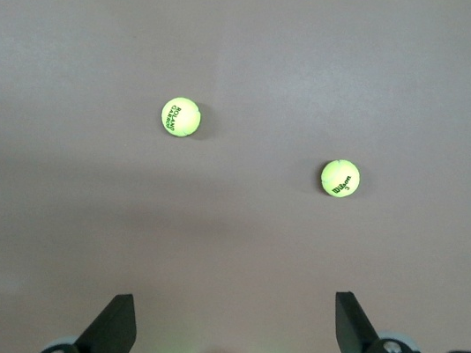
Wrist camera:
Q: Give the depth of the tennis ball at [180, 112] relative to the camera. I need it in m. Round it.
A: 0.59
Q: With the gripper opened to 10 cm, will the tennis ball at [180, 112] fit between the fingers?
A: yep
